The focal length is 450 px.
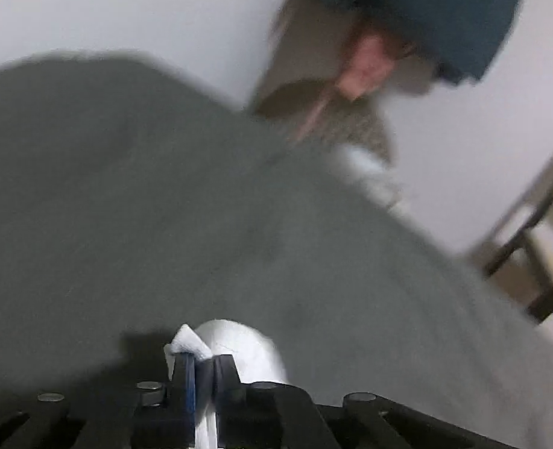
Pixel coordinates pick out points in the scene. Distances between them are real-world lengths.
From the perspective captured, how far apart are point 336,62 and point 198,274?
1.203 meters

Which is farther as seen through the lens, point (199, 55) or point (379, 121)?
point (379, 121)

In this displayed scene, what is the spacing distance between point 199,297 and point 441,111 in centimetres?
139.3

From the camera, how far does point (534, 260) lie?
124.7cm

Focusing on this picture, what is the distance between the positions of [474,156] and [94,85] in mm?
1386

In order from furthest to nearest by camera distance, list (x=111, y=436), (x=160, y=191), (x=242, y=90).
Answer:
(x=242, y=90) > (x=160, y=191) > (x=111, y=436)

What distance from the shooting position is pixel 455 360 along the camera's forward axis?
0.921 feet

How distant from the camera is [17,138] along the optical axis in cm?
23.6

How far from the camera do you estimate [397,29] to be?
0.985m

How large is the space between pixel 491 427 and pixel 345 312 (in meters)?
0.130

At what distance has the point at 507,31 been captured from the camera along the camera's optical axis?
101.2cm

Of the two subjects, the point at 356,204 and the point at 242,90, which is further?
the point at 242,90

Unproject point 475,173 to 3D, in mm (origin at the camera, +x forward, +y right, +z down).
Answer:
(1451, 695, -184)

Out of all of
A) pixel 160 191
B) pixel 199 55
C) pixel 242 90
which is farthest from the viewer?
pixel 242 90

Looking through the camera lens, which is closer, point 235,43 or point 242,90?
point 235,43

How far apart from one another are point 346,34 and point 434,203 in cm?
68.9

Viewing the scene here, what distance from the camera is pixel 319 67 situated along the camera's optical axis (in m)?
1.306

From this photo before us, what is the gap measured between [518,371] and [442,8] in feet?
2.940

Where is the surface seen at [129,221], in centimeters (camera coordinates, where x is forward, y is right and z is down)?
(22.5, -7.6, -0.2)

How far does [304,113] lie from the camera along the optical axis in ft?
4.365

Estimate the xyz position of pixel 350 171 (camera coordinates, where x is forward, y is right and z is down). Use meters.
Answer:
(1.179, 0.198, -0.140)

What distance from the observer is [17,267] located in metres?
0.168

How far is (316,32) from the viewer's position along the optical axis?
4.094 feet
